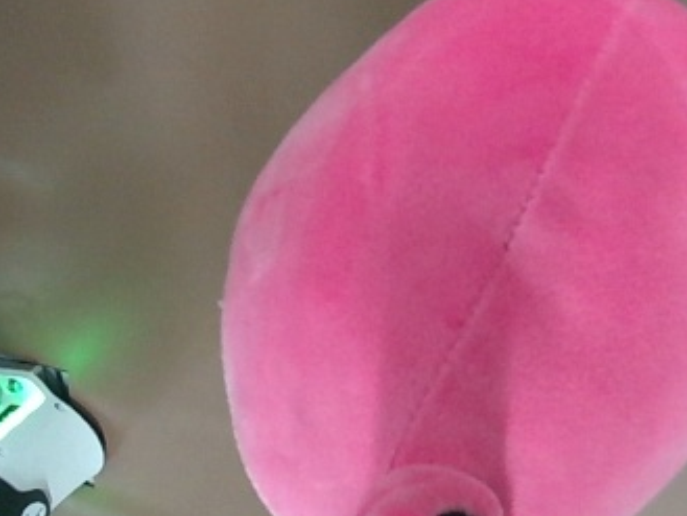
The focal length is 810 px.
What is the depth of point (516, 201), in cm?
16.8
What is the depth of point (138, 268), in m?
0.725
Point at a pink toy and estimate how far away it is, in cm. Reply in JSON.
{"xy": [510, 241], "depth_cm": 16.7}
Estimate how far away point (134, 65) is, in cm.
59.8
